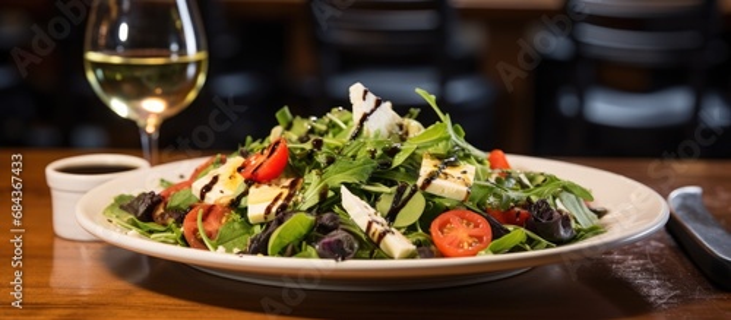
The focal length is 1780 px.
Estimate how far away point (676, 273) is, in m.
0.877
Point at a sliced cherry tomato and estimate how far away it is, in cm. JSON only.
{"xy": [461, 233], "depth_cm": 82.0}
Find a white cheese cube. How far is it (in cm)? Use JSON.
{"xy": [220, 183], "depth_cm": 88.5}
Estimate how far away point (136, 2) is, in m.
1.031
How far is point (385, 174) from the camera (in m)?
0.871
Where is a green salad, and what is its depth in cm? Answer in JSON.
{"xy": [363, 193], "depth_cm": 85.9}
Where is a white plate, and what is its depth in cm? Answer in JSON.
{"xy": [392, 273], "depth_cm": 77.9}
